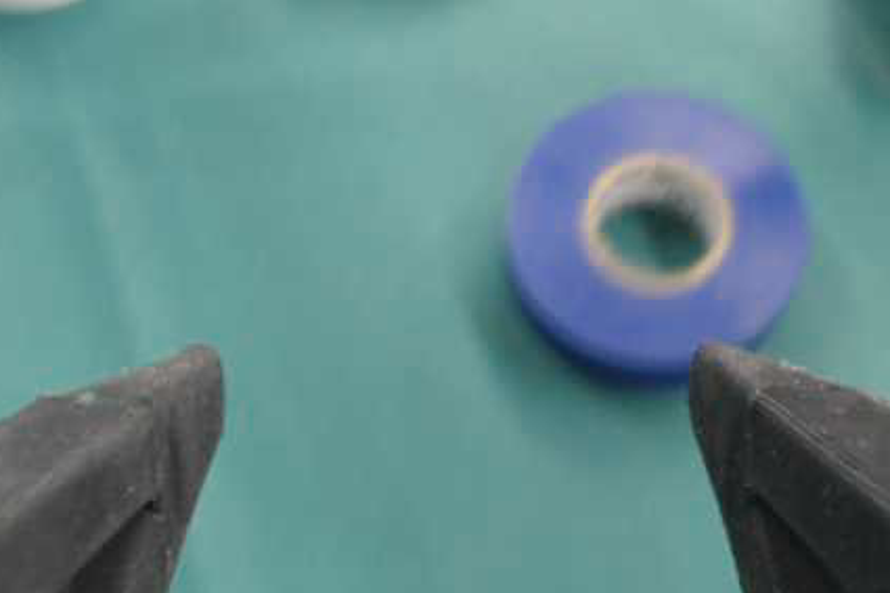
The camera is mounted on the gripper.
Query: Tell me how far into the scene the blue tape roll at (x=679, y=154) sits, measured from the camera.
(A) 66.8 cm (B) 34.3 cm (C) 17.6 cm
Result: (B)
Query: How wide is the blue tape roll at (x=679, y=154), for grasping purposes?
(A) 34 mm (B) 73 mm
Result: (B)
